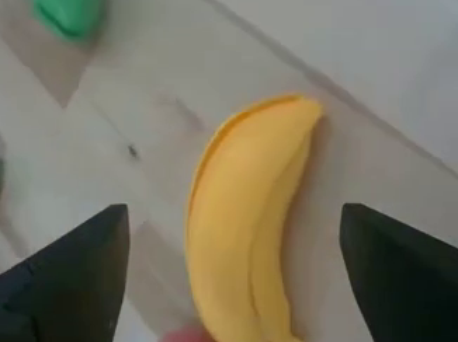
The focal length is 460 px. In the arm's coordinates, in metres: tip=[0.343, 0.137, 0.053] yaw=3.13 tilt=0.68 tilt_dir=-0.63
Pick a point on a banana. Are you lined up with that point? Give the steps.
Banana: at (250, 245)
Where the gripper would land, going straight down: (323, 197)
Gap right in the picture ≈ -0.016 m
Gap up in the picture ≈ -0.015 m
Picture right, in the arm's axes = (cos(yaw), sin(yaw)) = (cos(3.13), sin(3.13)) = (-1.000, 0.012)
Picture up, in the arm's axes = (-sin(yaw), cos(yaw)) = (-0.012, -1.000)
Move = gap right × picture right + gap up × picture up = -0.016 × (-1.000, 0.012) + (-0.015) × (-0.012, -1.000) = (0.016, 0.015) m
Target = tip + move = (0.343, 0.137) + (0.016, 0.015) = (0.359, 0.152) m
Distance to move = √(0.016² + 0.015²) = 0.022 m
Lined up (within 0.02 m)? 0.022 ≥ 0.02, so no
